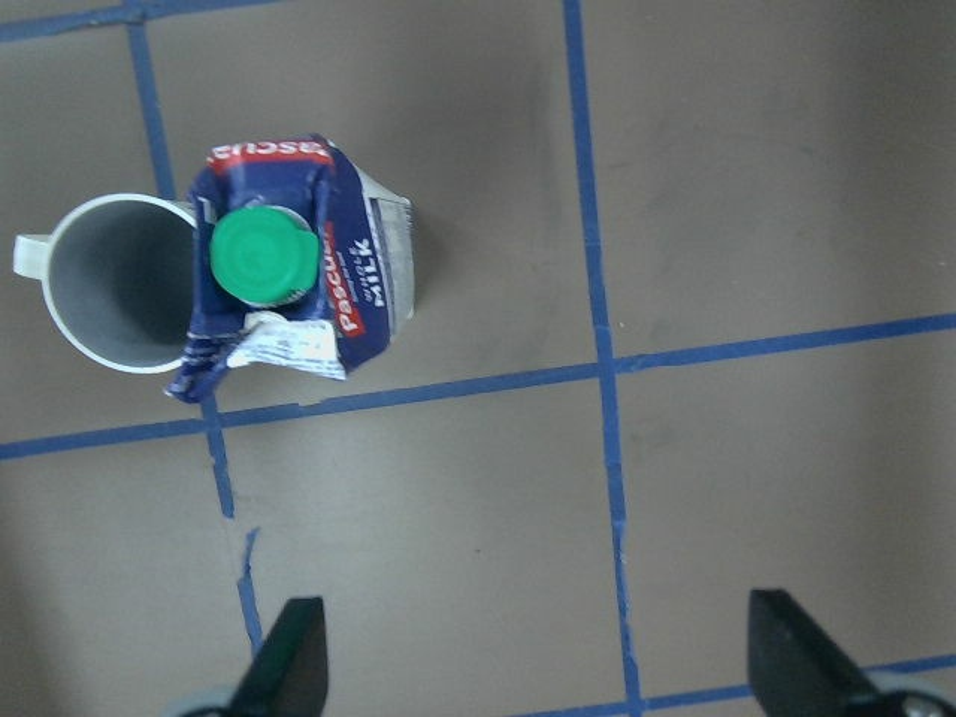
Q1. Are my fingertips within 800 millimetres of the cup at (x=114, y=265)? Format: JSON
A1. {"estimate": true}

